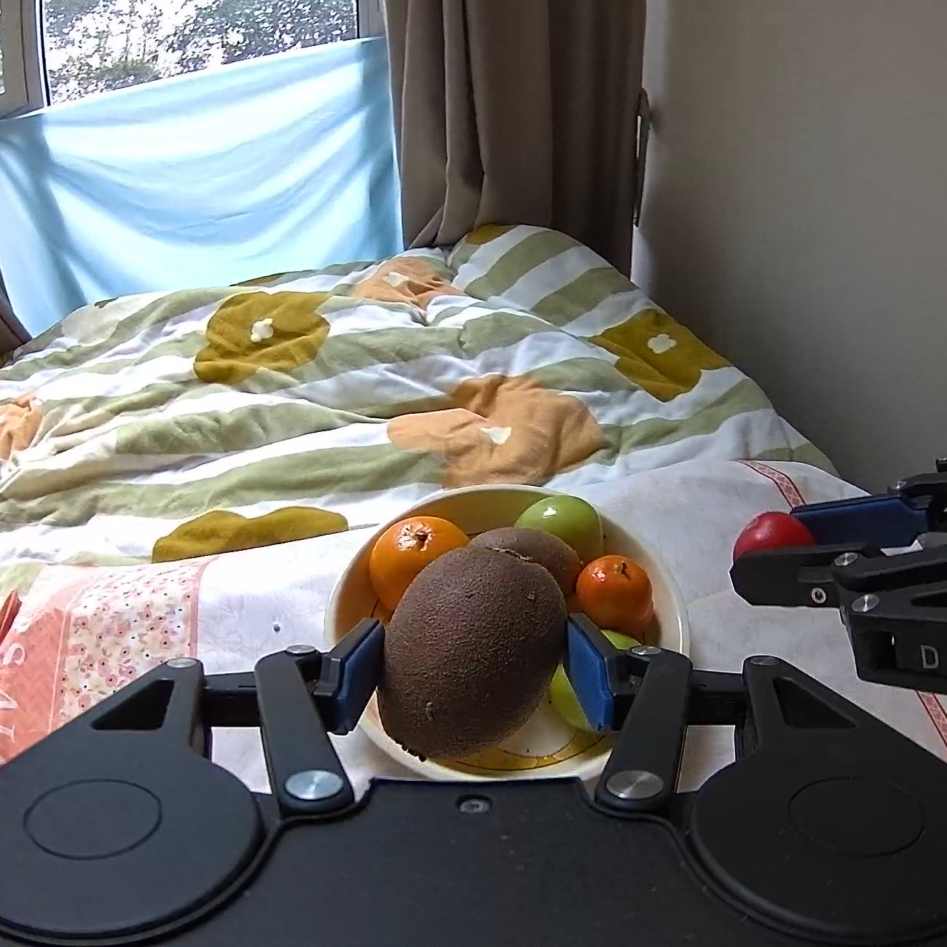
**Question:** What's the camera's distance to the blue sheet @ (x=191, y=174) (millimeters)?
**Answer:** It's 1064mm away.

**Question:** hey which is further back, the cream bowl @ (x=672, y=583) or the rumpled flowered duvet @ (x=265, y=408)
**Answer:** The rumpled flowered duvet is farther.

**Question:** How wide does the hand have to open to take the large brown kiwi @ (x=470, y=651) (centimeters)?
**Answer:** Around 4.5cm, I'd say.

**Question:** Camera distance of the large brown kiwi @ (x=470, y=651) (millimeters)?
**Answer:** Maybe 129mm.

